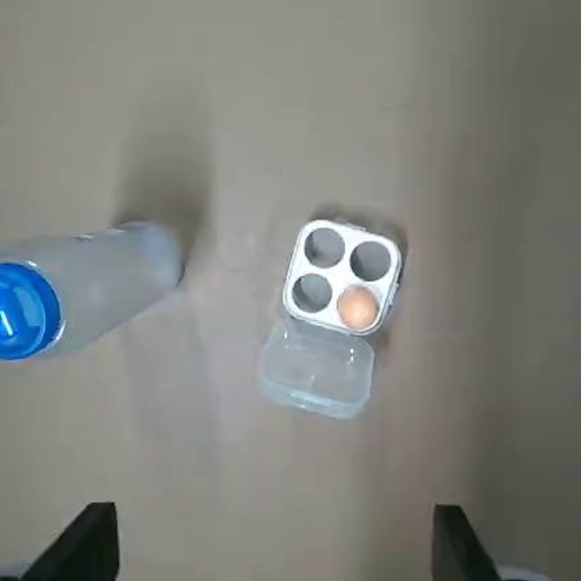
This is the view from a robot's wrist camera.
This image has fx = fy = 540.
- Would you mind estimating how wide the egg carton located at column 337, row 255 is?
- Looks like 10.8 cm.
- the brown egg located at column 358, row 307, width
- 4.0 cm
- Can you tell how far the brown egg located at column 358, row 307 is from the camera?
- About 51.4 cm from the camera.
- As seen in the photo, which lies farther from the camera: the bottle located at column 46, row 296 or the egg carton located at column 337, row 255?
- The egg carton.
